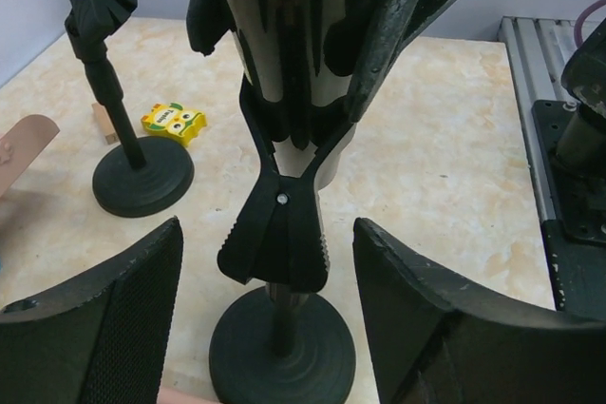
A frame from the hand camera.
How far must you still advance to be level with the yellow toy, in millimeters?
283
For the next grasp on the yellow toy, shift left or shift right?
left
